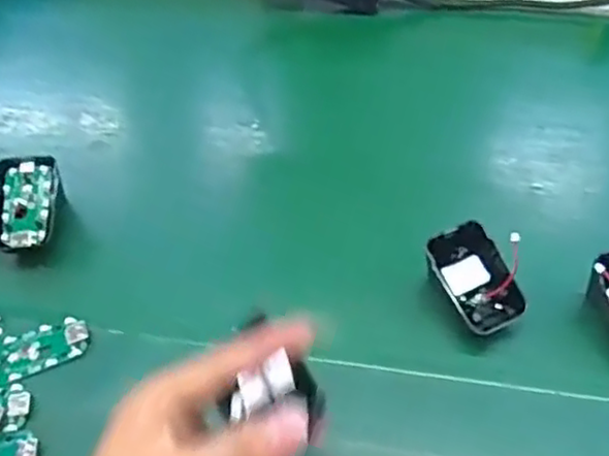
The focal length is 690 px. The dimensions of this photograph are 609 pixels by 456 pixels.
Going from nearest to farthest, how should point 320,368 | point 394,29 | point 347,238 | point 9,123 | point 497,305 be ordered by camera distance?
point 320,368 < point 497,305 < point 9,123 < point 394,29 < point 347,238

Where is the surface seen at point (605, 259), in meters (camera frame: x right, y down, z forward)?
(0.182, 0.019, 0.406)

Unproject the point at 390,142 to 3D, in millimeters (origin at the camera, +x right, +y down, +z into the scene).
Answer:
(94, -92, 747)

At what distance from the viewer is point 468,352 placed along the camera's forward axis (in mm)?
431

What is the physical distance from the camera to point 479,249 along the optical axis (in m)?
0.43

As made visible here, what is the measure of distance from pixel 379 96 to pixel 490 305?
14.01 inches

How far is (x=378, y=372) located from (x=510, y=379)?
0.277 ft

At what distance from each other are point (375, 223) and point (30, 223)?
38.5 cm

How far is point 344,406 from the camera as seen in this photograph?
386mm

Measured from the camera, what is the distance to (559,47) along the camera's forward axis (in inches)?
26.73

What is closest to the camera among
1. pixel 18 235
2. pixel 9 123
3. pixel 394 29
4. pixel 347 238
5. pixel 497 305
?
pixel 497 305

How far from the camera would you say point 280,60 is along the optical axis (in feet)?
2.34

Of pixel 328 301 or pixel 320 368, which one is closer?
pixel 320 368

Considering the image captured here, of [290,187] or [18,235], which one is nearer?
[18,235]

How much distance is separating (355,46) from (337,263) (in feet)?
0.77

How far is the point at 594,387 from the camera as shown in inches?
16.47

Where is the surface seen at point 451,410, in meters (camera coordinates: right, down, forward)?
(0.084, 0.104, 0.386)

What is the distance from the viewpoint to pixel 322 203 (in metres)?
0.77

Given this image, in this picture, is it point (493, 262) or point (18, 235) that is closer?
point (493, 262)

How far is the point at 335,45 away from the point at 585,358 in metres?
0.42

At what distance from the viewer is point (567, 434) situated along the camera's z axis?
1.219 feet

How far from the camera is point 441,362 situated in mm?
417

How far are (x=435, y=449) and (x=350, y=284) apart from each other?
0.41 metres
